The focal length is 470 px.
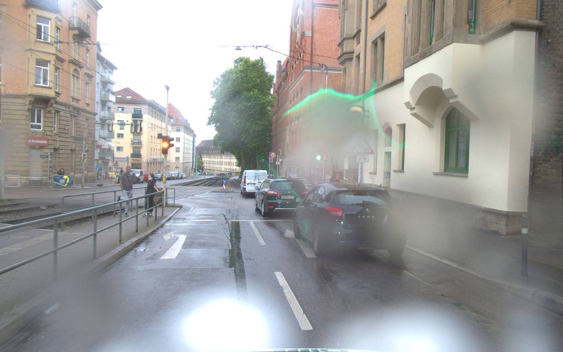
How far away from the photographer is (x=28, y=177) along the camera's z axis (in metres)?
41.1

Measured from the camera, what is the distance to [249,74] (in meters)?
74.3

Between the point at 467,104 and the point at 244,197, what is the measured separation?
70.2 ft

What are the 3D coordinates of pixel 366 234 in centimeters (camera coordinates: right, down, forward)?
(150, 109, 888)

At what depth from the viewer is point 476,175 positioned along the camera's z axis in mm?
12667

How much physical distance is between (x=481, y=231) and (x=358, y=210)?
5.04 metres

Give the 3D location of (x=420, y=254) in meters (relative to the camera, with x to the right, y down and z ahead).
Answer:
(2.65, 1.52, 9.29)

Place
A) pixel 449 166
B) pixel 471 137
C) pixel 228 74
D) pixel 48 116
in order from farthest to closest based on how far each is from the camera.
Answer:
pixel 228 74
pixel 48 116
pixel 449 166
pixel 471 137

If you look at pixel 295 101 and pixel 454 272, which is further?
pixel 295 101

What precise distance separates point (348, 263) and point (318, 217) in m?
0.96

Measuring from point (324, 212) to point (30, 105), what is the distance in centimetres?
3931

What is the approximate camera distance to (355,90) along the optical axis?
26.0 m

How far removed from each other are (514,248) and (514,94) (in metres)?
3.59

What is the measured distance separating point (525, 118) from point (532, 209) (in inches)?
80.2

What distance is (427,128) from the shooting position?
15932 millimetres

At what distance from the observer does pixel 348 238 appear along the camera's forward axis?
8.63 metres

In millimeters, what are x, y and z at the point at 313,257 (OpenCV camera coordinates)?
(530, 1521, 8983)

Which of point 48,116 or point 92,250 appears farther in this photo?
point 48,116

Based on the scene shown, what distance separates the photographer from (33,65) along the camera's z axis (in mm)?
40155

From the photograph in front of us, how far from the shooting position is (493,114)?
38.7 feet

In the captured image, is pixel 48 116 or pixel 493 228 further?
pixel 48 116

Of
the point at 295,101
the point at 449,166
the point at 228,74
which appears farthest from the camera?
the point at 228,74

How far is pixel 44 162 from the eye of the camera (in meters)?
42.1
